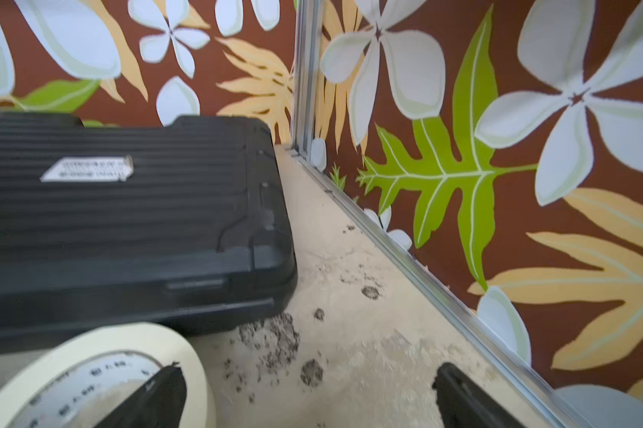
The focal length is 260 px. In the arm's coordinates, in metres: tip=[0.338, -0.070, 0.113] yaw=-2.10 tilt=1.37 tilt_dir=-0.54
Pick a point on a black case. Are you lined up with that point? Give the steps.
Black case: pixel (169, 246)
Going straight down, the gripper lands at: (302, 409)
Gap right in the image ≈ -0.090 m
Gap up in the image ≈ 0.085 m
Image right, in the arm's axes = (cos(yaw), sin(yaw)) = (cos(-2.10), sin(-2.10)) = (-0.505, -0.863)
Image up, in the arm's axes = (-sin(yaw), cos(yaw)) = (0.863, -0.505)
Move = gap right · image right + gap up · image up = -0.090 · (-0.505, -0.863) + 0.085 · (0.863, -0.505) = (0.119, 0.035) m
New position = tip + move = (0.338, -0.070) + (0.119, 0.035) = (0.457, -0.035) m
Length of the move = √(0.119² + 0.035²) = 0.124 m
Lined up (within 0.02 m)? 0.124 ≥ 0.02, so no
